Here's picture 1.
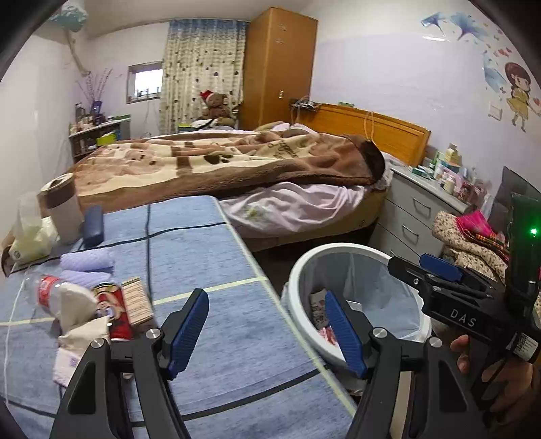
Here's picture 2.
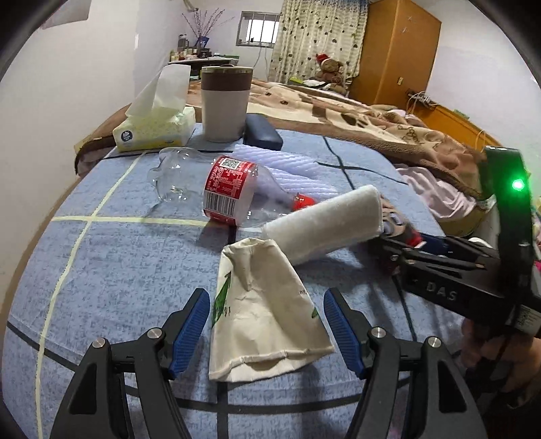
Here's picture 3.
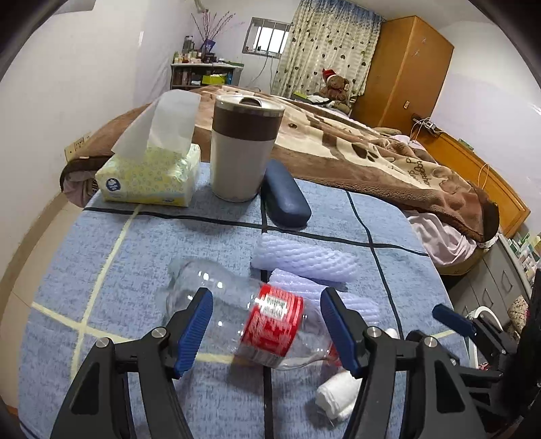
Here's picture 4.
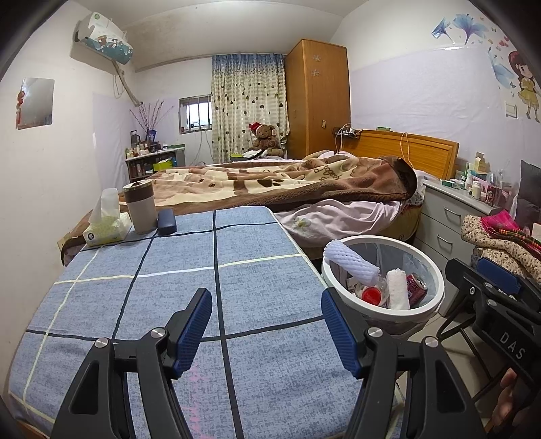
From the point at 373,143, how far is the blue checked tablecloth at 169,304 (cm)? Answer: 190.7 cm
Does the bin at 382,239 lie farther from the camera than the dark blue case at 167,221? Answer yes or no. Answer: no
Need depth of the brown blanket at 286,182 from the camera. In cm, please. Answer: 106.5 cm
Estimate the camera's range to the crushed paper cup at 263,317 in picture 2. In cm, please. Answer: 12.2 cm
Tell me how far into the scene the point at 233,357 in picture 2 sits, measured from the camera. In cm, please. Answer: 10.8 cm
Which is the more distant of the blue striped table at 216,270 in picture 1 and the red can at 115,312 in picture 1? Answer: the blue striped table
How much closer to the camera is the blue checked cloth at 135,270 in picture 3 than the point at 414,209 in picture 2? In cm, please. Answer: 9.7 cm
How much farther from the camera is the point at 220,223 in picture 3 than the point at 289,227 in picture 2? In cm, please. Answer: 8.7 cm
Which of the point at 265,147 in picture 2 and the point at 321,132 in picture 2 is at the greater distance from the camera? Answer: the point at 321,132 in picture 2
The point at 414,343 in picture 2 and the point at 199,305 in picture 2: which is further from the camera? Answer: the point at 199,305 in picture 2
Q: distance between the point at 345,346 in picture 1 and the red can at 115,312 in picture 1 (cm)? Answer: 21.9 cm
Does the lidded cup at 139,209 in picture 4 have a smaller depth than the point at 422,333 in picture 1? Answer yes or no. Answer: no
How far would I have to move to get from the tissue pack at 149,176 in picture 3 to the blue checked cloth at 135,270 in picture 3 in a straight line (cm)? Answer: 11.0 cm
